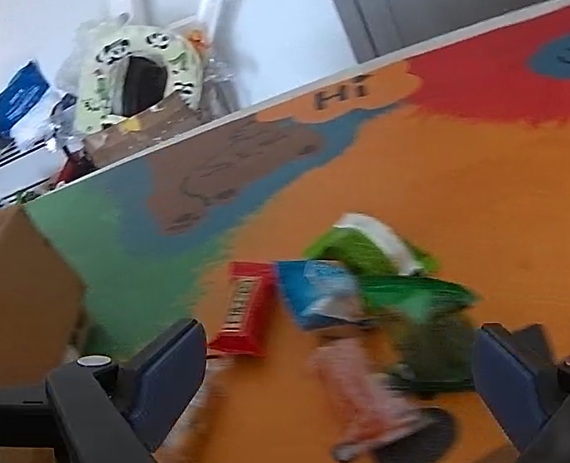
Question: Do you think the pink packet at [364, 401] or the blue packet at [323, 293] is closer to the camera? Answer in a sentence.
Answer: Weighing the pink packet at [364, 401] against the blue packet at [323, 293] for camera distance, the nearer is the pink packet.

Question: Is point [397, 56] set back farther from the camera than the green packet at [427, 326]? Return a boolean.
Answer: true

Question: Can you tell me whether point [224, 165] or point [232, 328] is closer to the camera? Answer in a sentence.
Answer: Weighing point [224, 165] against point [232, 328] for camera distance, the nearer is point [232, 328].

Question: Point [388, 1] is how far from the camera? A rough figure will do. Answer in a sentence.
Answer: The z-distance from the camera to point [388, 1] is 1837 mm.

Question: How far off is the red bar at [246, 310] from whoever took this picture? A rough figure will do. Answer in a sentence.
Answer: Along the camera's viewing axis, the red bar at [246, 310] is 323 mm out.

